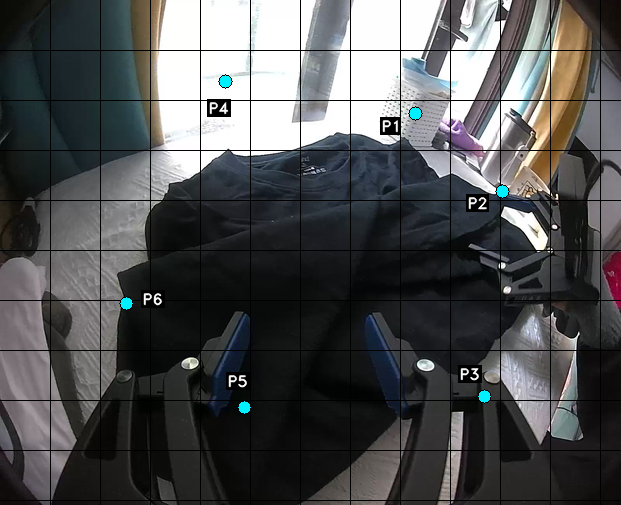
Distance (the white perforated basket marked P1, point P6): 45 cm
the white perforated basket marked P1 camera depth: 31 cm
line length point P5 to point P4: 44 cm
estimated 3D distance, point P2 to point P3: 51 cm
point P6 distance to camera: 11 cm
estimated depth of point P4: 30 cm
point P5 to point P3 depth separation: 5 cm
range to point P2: 37 cm
